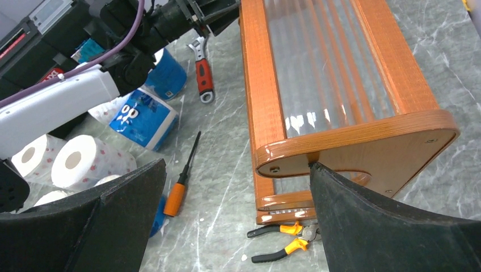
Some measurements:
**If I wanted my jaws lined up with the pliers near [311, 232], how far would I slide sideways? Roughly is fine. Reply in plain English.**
With respect to the gripper tips, the lateral displacement of the pliers near [311, 232] is 11 centimeters right.

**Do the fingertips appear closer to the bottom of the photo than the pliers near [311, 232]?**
No.

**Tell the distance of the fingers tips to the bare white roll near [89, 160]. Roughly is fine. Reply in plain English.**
Right now, the bare white roll near [89, 160] is 43 centimeters from the gripper tips.

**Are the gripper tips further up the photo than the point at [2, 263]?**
Yes.

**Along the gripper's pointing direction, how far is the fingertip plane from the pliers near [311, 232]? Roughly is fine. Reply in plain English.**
The approach depth from the fingertips to the pliers near [311, 232] is about 5 centimeters.

